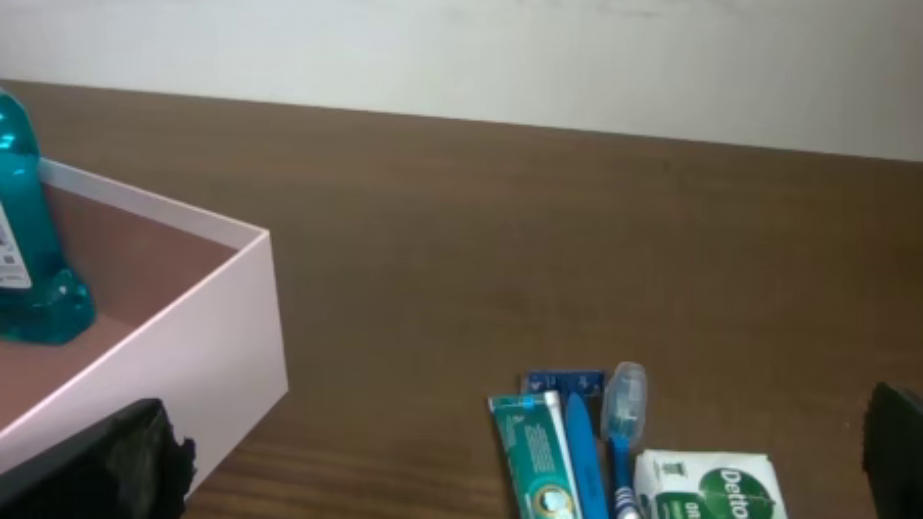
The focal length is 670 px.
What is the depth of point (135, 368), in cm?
22.0
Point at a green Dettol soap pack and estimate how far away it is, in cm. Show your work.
Pixel: (709, 491)
Edges: (642, 505), (783, 505)
Apparent size = 783 − 642 = 141 px
True size ≈ 5.2 cm
Depth = focal length × true size ÷ apparent size = 670 × 5.2 ÷ 141 = 24.7 cm
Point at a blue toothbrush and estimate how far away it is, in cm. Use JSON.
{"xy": [627, 389], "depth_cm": 30.6}
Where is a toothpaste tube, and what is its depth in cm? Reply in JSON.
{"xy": [527, 415], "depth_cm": 30.5}
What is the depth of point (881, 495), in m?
0.089
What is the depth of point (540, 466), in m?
0.274
